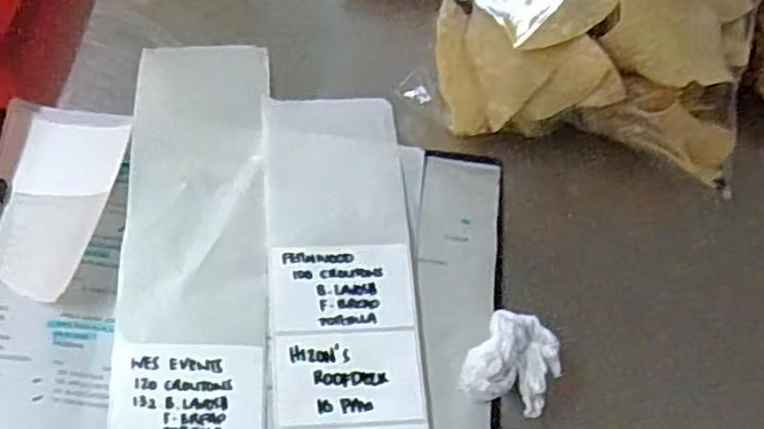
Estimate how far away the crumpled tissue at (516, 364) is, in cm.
41.9
